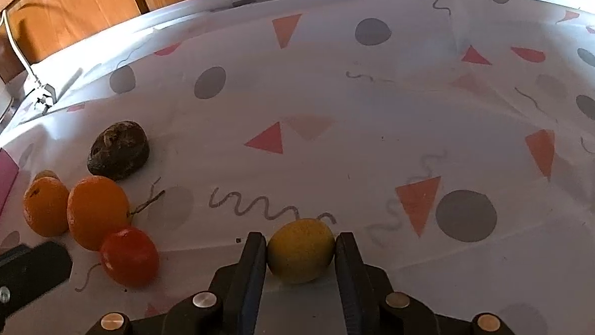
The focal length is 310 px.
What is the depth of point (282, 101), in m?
0.21
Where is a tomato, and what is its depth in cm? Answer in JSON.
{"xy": [129, 255], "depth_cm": 11.9}
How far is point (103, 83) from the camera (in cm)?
26.0
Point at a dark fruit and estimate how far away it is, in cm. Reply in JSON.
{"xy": [121, 149], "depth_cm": 17.6}
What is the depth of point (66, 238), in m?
0.15
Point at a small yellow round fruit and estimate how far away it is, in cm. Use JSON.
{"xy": [302, 246], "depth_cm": 11.2}
